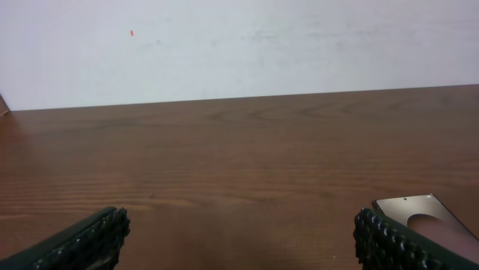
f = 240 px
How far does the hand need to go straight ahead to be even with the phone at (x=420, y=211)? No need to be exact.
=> 0.15 meters
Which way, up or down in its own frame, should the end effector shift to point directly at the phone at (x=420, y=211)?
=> down
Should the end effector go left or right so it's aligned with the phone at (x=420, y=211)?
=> right
